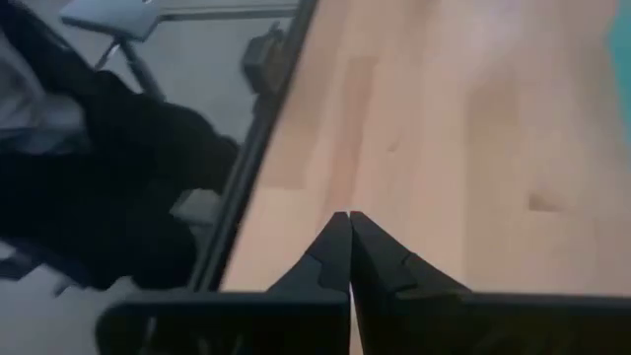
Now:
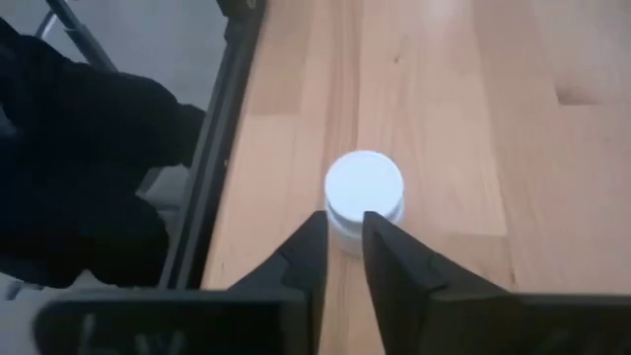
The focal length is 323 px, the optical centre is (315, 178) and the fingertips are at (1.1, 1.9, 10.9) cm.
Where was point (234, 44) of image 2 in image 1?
[258, 118]
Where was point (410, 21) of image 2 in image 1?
[409, 114]
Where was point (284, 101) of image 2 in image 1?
[293, 177]
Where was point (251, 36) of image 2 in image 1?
[272, 116]
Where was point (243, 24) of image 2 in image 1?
[267, 101]
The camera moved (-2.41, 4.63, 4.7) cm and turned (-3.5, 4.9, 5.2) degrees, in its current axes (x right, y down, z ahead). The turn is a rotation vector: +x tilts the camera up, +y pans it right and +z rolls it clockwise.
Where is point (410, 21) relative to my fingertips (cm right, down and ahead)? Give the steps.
Same point in image 1: (409, 114)
Lens distortion: small
With the camera's turn undone = (409, 114) rotated by (3.5, -4.9, -5.2) degrees = (374, 88)
Shift in y = 88 - 21 = 67 px
Pixels from centre = 88 - 178 = -90 px
Depth = (focal length * move down - pixels from centre * move ahead) / shift = (323 * 4.63 - (-90) * 4.7) / 67 = (1495.49 - (-423)) / 67 = 1918.49 / 67 = 28.6 cm
Right of the camera: about 8.6 cm
Down from the camera: about -14.1 cm
Offset = (right, down, depth) - fingertips = (8.6, -14.1, 28.6) - (1.1, 1.9, 10.9) = (7.5, -16.0, 17.7) cm
Between the fingers? no
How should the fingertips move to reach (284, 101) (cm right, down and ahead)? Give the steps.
Same point in image 1: (293, 177)
Lens distortion: small
With the camera's turn undone = (293, 177) rotated by (3.5, -4.9, -5.2) degrees = (264, 160)
Shift in y = 160 - 101 = 59 px
Pixels from centre = 160 - 178 = -18 px
Depth = (focal length * move down - pixels from centre * move ahead) / shift = (323 * 4.63 - (-18) * 4.7) / 59 = (1495.49 - (-84.6)) / 59 = 1580.09 / 59 = 26.8 cm
Right of the camera = (x - centre x) * depth / focal length = (284 - 315) * 26.8 / 323 = -2.6 cm
Down from the camera = (y - centre y) * depth / focal length = (101 - 178) * 26.8 / 323 = -6.4 cm
Offset = (right, down, depth) - fingertips = (-2.6, -6.4, 26.8) - (1.1, 1.9, 10.9) = (-3.7, -8.3, 15.9) cm
Between the fingers? no
